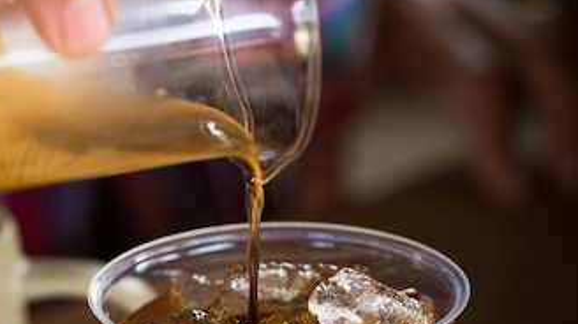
- Find the distance between the ice cube seen at <362, 314> and the camera.
A. 0.498 meters B. 0.832 meters C. 1.392 meters
- A
- Find the distance between the surface at <185, 103> and the camera.
A. 1.022 meters B. 0.512 meters C. 4.082 meters D. 2.043 meters
- B
- Find the distance between the surface at <97, 97> and the camera.
A. 0.143 meters B. 0.942 meters C. 0.268 meters D. 0.502 meters
- D
- Find the distance between the surface at <87, 143> and the camera.
A. 0.920 meters B. 0.508 meters
- B
- Find the distance between the surface at <270, 293> and the camera.
A. 0.336 meters B. 0.531 meters C. 0.213 meters
- B
